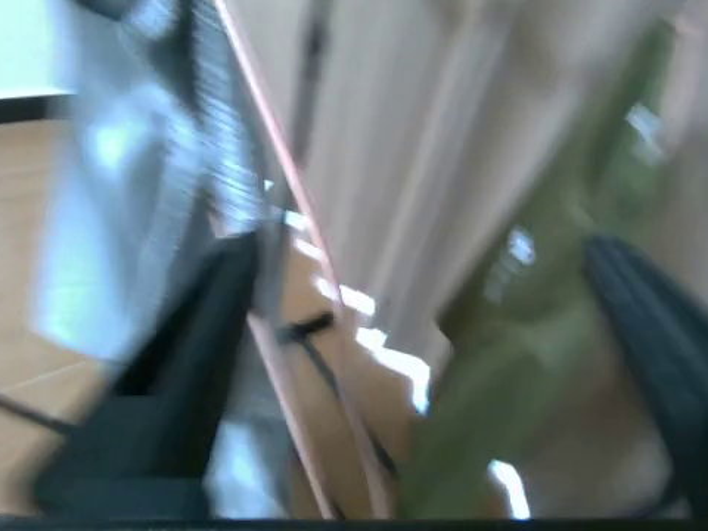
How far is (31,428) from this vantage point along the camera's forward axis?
1.04m

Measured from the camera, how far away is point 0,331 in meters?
1.18

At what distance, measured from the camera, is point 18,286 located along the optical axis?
1.27 m

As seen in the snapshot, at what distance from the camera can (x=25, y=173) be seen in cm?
154.9

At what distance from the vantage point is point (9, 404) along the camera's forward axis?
3.495 feet

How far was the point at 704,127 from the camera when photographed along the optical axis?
46.8 cm

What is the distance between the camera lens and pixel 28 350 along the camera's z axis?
1159 millimetres
